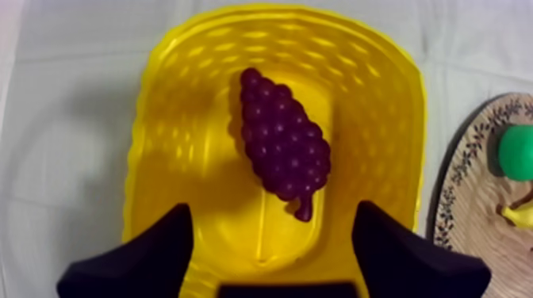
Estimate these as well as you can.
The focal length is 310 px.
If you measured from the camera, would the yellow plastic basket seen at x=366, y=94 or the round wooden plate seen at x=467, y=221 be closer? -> The yellow plastic basket.
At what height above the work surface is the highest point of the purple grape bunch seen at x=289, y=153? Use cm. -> 4.7 cm.
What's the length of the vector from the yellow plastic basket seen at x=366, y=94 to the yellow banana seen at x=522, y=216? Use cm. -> 26.8 cm.
